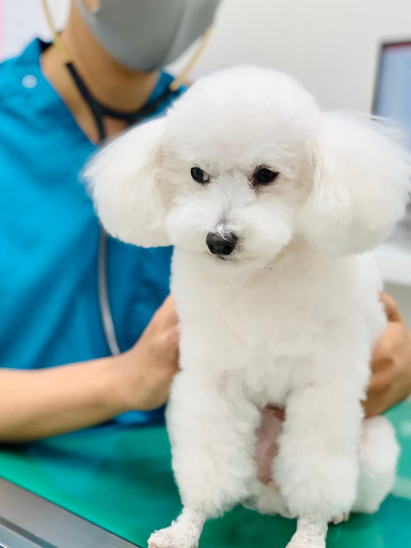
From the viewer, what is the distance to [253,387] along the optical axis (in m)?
0.69

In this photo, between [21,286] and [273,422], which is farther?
[21,286]

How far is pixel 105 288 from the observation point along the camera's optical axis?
1131 millimetres

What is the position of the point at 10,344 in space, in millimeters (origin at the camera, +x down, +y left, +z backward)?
(111, 307, -1112)

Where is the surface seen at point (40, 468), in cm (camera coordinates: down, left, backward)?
(24, 21, -88)

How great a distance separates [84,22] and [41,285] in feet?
1.41

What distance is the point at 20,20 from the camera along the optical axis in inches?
71.1

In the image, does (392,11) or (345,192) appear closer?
(345,192)

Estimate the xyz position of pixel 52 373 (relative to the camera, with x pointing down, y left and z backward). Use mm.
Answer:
(133, 204, -947)

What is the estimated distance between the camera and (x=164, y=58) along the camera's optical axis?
1.12 meters

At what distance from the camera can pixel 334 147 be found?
0.63 meters

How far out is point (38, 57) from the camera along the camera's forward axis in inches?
46.7

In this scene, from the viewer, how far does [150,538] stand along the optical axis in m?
0.67

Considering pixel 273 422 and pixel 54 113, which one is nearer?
pixel 273 422

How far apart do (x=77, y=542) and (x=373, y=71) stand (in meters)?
1.78

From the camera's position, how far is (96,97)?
119 cm

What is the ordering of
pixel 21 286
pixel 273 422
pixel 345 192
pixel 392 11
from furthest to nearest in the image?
pixel 392 11, pixel 21 286, pixel 273 422, pixel 345 192

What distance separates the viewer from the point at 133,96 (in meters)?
1.22

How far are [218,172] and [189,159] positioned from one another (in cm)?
3

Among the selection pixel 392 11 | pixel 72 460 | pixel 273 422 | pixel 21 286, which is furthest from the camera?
pixel 392 11

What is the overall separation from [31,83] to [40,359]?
1.47 ft

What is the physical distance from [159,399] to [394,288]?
111 cm

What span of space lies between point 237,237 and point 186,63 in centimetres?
157
